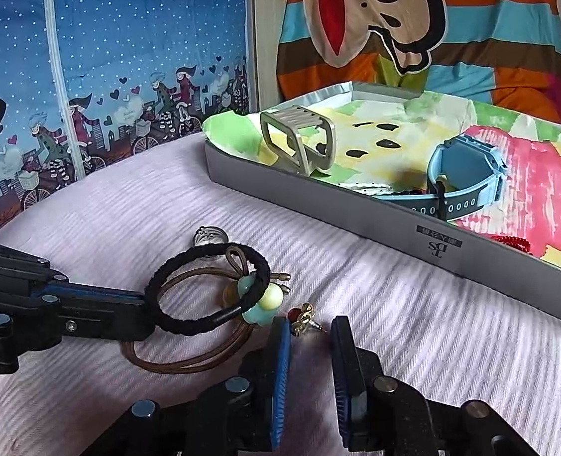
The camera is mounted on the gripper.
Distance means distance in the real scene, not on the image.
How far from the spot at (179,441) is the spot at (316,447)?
0.048 metres.
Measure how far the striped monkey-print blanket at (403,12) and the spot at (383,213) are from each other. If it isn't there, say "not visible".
1.409 metres.
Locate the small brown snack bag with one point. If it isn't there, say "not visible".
not visible
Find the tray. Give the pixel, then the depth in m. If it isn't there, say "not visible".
(403,221), 0.139 metres
